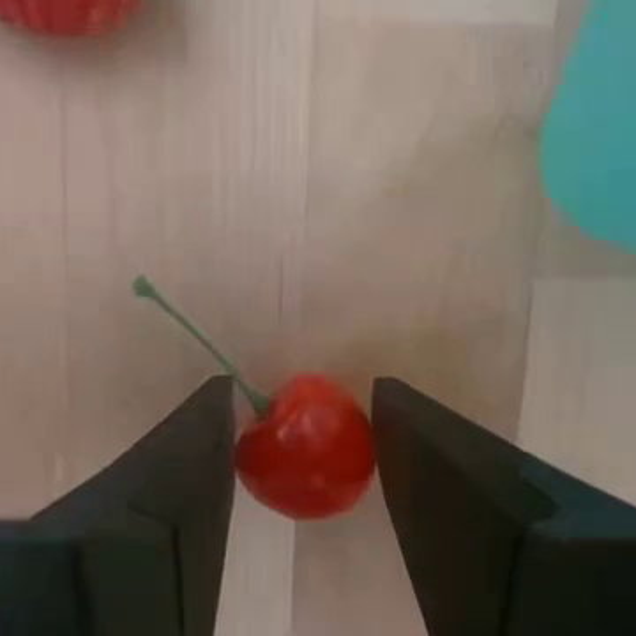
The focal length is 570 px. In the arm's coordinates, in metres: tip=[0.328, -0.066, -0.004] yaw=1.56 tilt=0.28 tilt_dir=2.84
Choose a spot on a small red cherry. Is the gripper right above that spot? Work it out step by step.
Small red cherry: at (304, 446)
Going straight down, the gripper lands at: (293, 412)
Gap right in the picture ~ 0.001 m
Gap up in the picture ~ -0.005 m
Picture right, in the arm's axes = (cos(yaw), sin(yaw)) = (cos(1.56), sin(1.56)) = (0.011, 1.000)
Picture up, in the arm's axes = (-sin(yaw), cos(yaw)) = (-1.000, 0.011)
Move = gap right * picture right + gap up * picture up = 0.001 * (0.011, 1.000) + (-0.005) * (-1.000, 0.011) = (0.005, 0.001) m
Goal = tip + move = (0.328, -0.066) + (0.005, 0.001) = (0.333, -0.065) m
Length of the move = sqrt(0.005**2 + 0.001**2) = 0.005 m
Lined up (within 0.02 m)? 0.005 < 0.02, so yes
